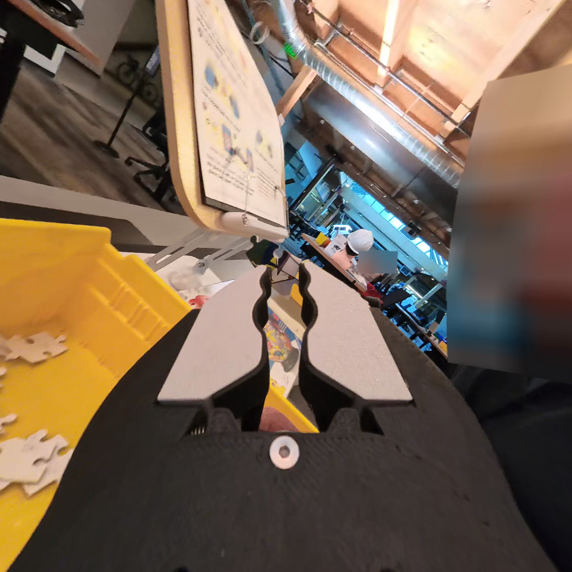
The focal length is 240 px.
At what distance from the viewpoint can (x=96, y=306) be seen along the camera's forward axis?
0.23 m

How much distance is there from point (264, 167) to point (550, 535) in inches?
21.58

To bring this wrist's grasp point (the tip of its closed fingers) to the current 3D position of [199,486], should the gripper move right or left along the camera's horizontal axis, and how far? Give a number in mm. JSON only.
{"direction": "left", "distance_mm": 16}

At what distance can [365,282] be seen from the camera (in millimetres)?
2357

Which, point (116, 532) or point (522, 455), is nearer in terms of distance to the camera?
point (116, 532)

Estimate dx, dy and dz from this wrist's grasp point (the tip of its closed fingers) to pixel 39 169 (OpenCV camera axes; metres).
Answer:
(-1.634, -0.764, 1.446)

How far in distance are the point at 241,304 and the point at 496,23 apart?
154.00 inches

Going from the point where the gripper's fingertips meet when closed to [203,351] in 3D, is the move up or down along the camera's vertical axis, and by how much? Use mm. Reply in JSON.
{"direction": "down", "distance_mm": 31}

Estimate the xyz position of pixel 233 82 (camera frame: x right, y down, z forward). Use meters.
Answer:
(-0.063, -0.242, 0.286)

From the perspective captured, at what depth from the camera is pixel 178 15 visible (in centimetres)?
20.0

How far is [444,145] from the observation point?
134.66 inches

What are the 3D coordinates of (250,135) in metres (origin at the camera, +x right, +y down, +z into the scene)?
(-0.049, -0.211, 0.336)

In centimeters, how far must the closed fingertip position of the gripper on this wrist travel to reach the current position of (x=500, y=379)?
41.3

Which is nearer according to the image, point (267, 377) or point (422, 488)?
point (422, 488)

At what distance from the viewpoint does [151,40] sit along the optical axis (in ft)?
14.42

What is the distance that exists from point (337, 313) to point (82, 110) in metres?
4.66

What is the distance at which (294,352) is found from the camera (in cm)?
40.4

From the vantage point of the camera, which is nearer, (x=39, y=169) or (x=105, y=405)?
(x=105, y=405)

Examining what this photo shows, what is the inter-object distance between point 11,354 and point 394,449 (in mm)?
266

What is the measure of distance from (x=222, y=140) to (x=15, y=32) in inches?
57.74

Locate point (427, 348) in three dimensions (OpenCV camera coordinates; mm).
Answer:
(2463, 1087, 4181)

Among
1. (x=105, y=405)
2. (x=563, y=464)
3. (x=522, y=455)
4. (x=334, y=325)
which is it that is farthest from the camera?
(x=522, y=455)

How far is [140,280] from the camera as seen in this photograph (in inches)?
8.53

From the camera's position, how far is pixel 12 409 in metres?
0.16

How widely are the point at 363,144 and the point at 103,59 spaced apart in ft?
15.15

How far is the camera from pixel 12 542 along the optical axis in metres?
0.13

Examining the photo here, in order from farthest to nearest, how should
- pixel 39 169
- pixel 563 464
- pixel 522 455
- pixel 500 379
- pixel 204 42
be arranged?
1. pixel 39 169
2. pixel 500 379
3. pixel 522 455
4. pixel 563 464
5. pixel 204 42
